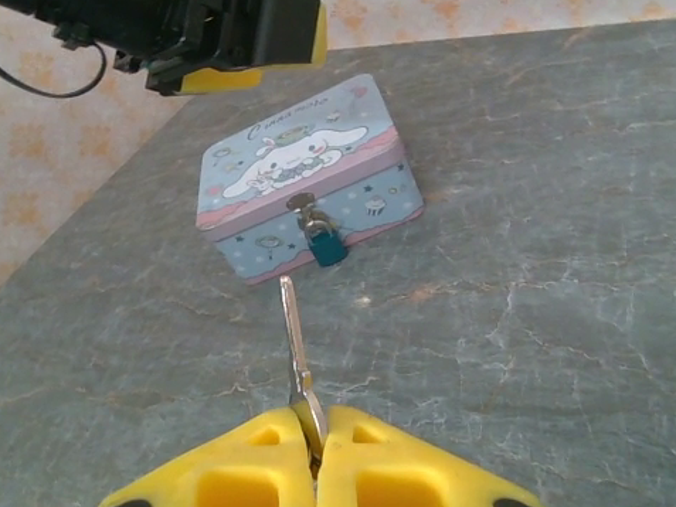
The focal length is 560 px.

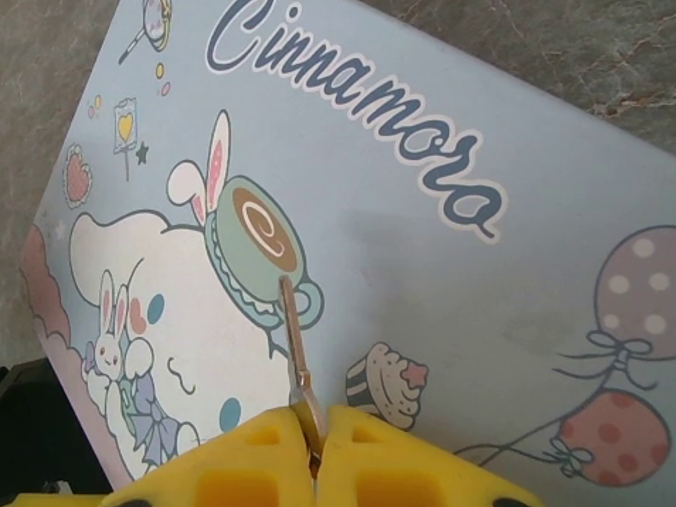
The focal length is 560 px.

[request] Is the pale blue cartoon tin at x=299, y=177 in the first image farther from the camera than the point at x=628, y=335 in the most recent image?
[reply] Yes.
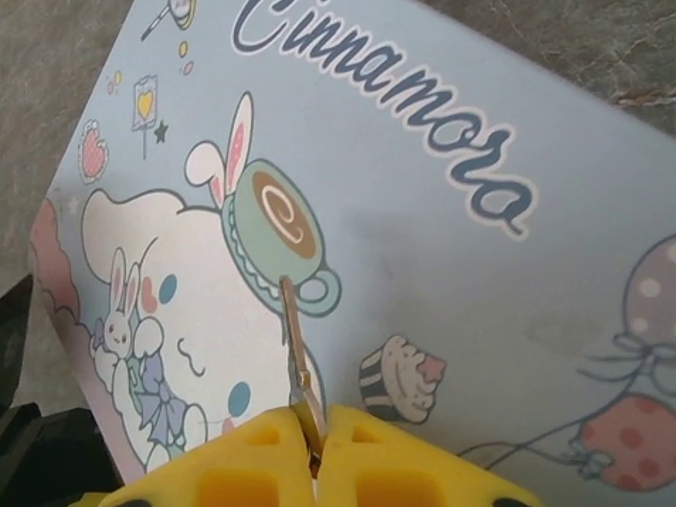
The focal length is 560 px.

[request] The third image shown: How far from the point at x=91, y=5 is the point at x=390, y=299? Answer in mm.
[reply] 326 millimetres.
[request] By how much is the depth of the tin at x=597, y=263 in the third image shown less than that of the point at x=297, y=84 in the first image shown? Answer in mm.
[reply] 642 millimetres.
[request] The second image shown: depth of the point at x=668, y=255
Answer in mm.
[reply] 71 millimetres.
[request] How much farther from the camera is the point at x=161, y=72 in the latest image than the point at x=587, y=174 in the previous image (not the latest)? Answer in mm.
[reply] 65 millimetres.
